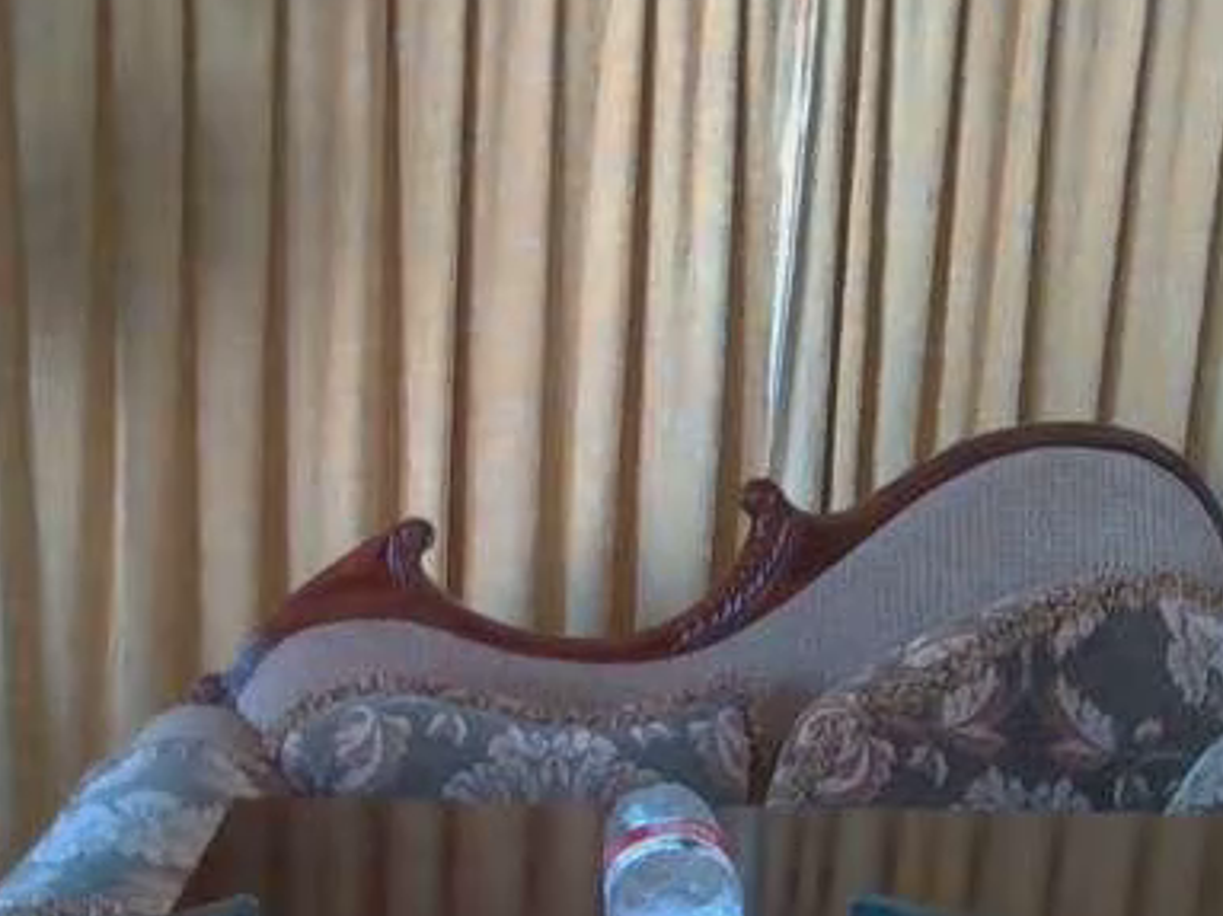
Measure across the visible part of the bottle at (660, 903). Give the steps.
True size ≈ 6.4 cm
Edge pixels: (605, 903), (742, 903)
Size in pixels = 742 − 605 = 137 px
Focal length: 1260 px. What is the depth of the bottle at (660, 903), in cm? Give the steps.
Depth = focal length × true size ÷ size in pixels = 1260 × 6.4 ÷ 137 = 58.9 cm
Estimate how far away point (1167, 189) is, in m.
2.530
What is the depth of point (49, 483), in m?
2.512
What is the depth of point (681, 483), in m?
2.542
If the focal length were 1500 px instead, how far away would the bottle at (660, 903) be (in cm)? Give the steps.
Depth = focal length × true size ÷ size in pixels = 1500 × 6.4 ÷ 137 = 70.1 cm
